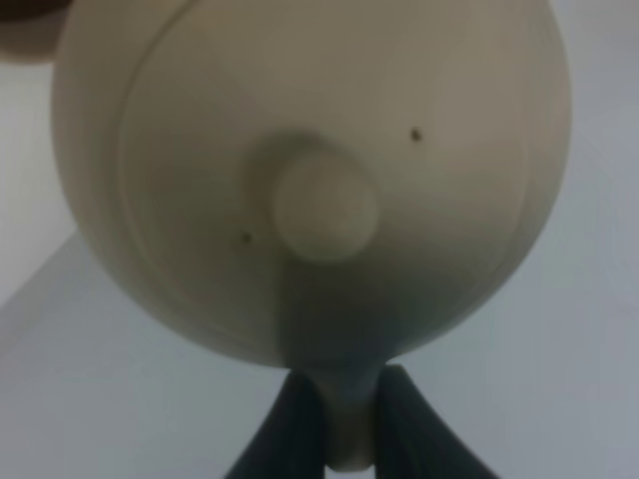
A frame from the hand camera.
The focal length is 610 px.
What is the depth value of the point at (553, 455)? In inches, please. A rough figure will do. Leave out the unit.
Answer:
18
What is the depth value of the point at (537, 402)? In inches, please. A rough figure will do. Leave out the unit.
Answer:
18
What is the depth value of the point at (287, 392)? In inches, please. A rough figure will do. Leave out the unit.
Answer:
4
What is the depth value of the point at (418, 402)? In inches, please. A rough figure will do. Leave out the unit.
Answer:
4
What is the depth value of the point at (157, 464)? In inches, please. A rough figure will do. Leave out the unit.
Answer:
16
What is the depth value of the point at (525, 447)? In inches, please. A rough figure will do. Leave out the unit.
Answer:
18
